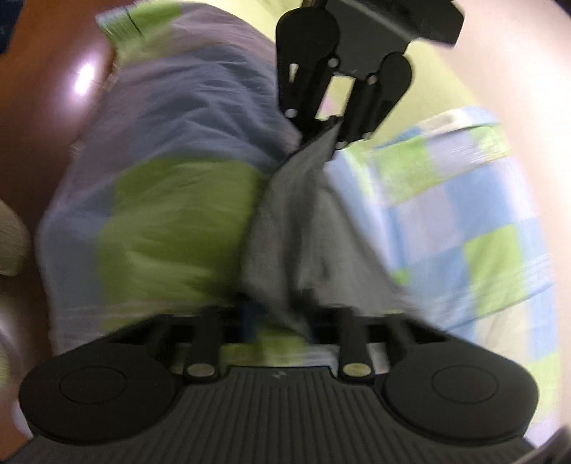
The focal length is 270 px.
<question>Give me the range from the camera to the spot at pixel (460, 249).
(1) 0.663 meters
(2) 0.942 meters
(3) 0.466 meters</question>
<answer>(3) 0.466 meters</answer>
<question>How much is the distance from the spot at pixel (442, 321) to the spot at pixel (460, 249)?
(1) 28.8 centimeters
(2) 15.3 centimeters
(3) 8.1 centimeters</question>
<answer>(2) 15.3 centimeters</answer>
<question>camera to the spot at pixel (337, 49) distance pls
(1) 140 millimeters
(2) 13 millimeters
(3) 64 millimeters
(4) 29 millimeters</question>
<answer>(1) 140 millimeters</answer>
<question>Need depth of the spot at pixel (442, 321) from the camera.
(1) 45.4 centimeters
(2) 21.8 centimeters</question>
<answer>(1) 45.4 centimeters</answer>
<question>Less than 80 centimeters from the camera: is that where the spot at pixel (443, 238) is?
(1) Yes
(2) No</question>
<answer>(1) Yes</answer>
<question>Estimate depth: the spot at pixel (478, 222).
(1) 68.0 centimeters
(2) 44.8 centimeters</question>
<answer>(2) 44.8 centimeters</answer>
